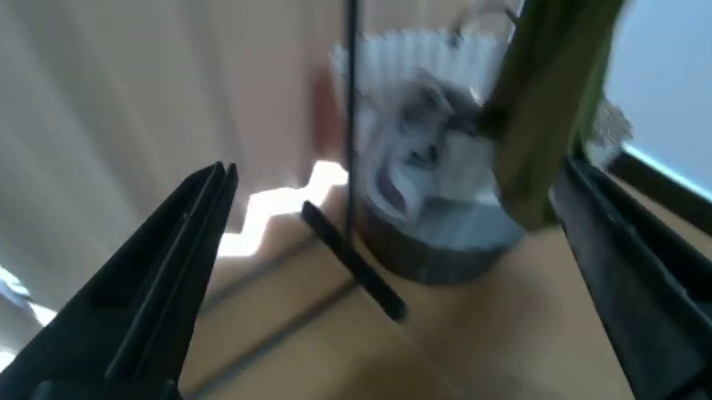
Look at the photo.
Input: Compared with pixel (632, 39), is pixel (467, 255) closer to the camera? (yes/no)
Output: yes
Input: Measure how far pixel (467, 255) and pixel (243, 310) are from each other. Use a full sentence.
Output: In the real scene, pixel (467, 255) and pixel (243, 310) are separated by 0.483m, point to point.
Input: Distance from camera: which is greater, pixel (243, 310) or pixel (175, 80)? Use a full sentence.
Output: Of pixel (243, 310) and pixel (175, 80), the one sitting further away is pixel (243, 310).
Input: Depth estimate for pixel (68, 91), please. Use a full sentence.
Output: The picture puts pixel (68, 91) at a depth of 0.601m.
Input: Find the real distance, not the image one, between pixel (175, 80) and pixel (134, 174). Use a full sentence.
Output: The Euclidean distance from pixel (175, 80) to pixel (134, 174) measures 0.191m.
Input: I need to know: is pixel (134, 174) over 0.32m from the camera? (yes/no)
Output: yes
